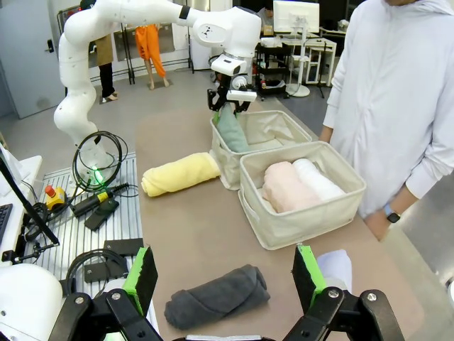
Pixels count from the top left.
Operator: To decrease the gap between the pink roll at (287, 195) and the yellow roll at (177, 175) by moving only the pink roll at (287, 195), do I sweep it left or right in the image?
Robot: left
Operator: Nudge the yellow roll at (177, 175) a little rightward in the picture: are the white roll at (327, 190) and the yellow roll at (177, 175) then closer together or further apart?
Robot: closer together
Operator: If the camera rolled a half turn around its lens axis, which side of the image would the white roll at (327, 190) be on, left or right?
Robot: left
